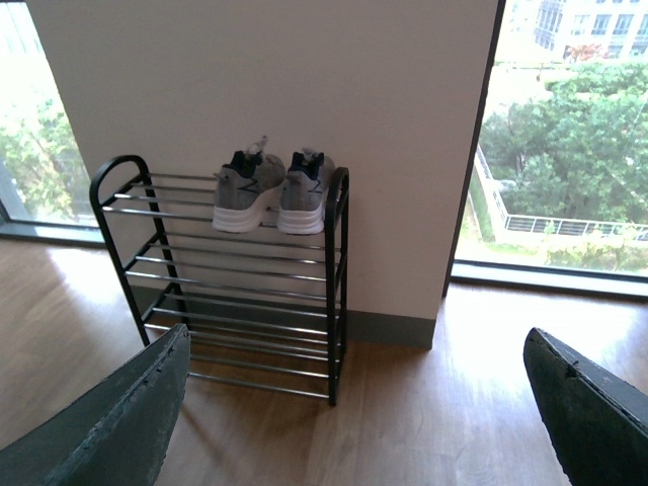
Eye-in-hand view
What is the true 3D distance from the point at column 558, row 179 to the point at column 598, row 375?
127.9 cm
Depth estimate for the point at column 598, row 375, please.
8.0 cm
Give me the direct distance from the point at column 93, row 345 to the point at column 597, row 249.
161.5 cm
